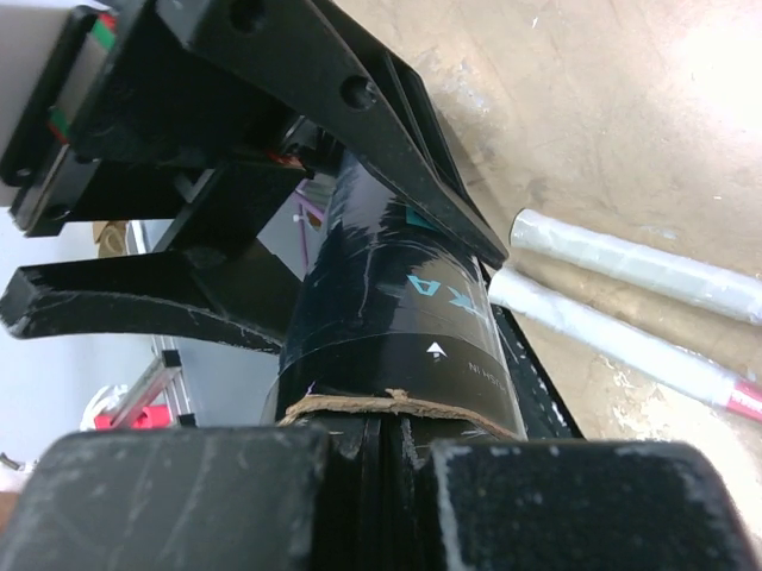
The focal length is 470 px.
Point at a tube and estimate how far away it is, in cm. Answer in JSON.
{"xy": [712, 288], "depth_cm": 26.5}
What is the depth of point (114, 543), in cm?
2.9
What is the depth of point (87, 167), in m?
0.118
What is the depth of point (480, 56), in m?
0.395
